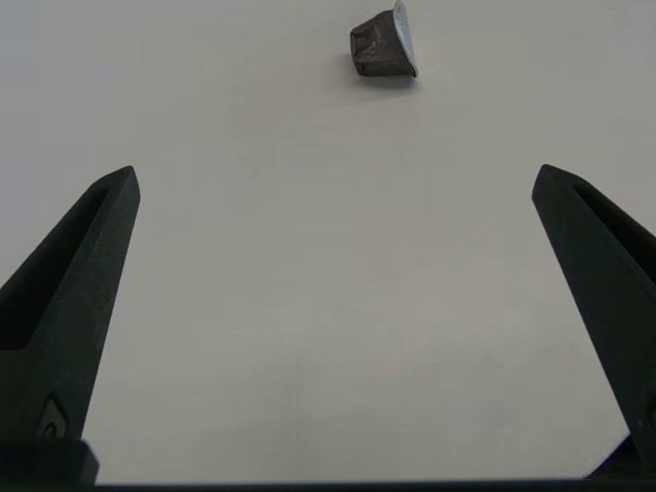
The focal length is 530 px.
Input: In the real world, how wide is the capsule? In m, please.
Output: 0.03 metres
